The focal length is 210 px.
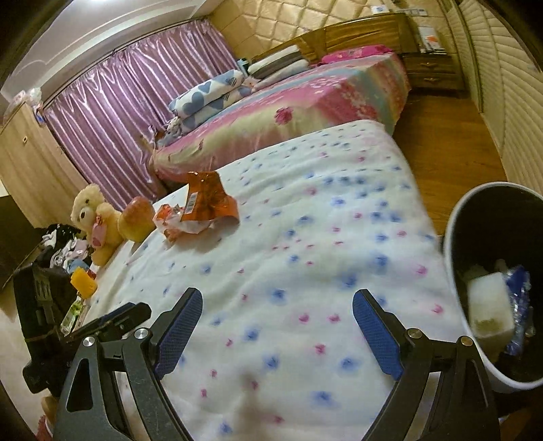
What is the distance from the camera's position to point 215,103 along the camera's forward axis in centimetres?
146.0

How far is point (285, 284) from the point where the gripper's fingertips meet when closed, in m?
0.03

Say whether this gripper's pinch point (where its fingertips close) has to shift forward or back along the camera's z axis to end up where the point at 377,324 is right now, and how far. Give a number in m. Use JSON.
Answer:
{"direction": "back", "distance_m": 0.048}

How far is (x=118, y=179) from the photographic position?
1851 mm

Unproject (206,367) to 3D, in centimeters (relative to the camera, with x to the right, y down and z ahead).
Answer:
(-5.3, 10.3, 13.2)

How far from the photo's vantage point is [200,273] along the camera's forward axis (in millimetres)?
212

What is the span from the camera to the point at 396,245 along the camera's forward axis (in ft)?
0.43

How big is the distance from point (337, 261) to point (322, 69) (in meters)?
1.41

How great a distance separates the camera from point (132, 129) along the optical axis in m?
1.79

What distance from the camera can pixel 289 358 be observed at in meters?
0.12

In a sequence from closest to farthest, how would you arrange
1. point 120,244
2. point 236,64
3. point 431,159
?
point 120,244, point 431,159, point 236,64

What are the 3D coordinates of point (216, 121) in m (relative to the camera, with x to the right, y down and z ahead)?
(-0.352, -0.653, 1.072)

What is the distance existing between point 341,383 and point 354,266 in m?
0.08

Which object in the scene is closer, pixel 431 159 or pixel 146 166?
pixel 431 159

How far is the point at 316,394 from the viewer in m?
0.09

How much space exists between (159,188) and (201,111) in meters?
1.17

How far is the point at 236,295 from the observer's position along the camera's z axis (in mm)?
170

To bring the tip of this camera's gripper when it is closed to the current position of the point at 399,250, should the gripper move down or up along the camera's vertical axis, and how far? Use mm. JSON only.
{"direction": "up", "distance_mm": 25}

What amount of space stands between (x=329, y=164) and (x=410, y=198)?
0.11 meters

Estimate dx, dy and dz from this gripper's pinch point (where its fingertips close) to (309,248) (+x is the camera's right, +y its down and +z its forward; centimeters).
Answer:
(2.5, -2.4, 3.6)

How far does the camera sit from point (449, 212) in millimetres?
595

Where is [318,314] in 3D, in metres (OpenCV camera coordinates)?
(0.027, 0.053, 0.128)

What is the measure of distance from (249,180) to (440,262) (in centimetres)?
26.4

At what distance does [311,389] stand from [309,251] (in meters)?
0.10

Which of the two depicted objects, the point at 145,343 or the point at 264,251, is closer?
the point at 145,343

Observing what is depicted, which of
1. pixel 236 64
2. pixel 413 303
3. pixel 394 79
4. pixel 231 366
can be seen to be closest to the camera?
pixel 413 303

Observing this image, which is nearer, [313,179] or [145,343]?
[145,343]
